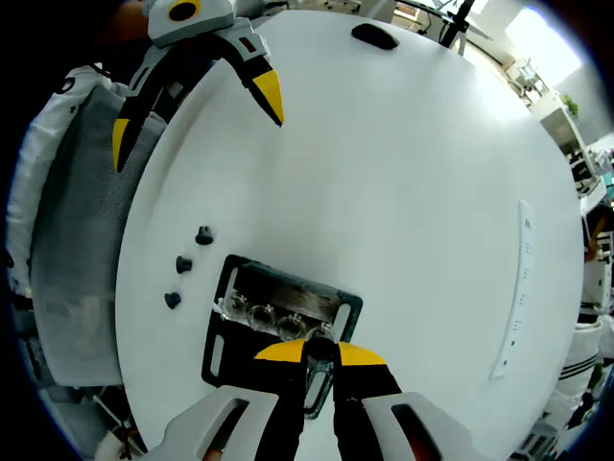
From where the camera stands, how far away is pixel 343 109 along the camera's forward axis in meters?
0.21

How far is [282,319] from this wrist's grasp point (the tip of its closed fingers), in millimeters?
31

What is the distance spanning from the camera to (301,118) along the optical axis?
206 millimetres

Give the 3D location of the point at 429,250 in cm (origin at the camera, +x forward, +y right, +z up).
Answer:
(19.5, 12.0, -0.4)

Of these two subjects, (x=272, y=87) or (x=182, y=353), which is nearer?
(x=272, y=87)

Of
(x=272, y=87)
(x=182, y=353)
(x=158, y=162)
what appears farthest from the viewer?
(x=158, y=162)

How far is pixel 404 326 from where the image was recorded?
0.612ft

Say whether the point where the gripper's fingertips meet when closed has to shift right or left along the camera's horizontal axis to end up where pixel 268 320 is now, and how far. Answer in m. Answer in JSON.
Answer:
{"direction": "left", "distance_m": 0.039}

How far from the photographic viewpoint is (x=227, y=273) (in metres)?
0.18

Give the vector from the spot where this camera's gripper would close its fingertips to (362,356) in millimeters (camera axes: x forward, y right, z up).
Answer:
(-40, 17, 10)

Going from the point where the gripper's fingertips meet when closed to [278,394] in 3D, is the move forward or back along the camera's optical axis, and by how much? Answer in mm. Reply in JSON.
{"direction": "back", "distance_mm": 69}

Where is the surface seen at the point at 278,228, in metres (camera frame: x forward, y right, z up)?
(0.192, -0.037, 0.018)

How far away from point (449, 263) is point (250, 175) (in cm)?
23.7

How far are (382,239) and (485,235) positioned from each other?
15.7cm

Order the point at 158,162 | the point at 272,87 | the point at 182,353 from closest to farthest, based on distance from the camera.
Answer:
1. the point at 272,87
2. the point at 182,353
3. the point at 158,162

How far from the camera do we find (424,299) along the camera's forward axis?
0.623 ft

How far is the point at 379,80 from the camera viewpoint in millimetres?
219

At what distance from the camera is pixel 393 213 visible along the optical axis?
0.20 metres

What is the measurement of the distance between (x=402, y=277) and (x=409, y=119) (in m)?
0.20

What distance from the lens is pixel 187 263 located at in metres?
0.18

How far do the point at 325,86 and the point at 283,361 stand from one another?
11.74 inches

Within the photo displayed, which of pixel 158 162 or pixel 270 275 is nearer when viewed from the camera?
pixel 270 275

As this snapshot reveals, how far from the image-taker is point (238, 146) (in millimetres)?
200

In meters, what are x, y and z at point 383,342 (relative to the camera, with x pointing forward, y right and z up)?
(0.184, 0.067, -0.098)

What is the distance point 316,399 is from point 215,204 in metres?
0.23

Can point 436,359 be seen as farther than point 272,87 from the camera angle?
Yes

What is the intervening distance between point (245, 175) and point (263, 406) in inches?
8.01
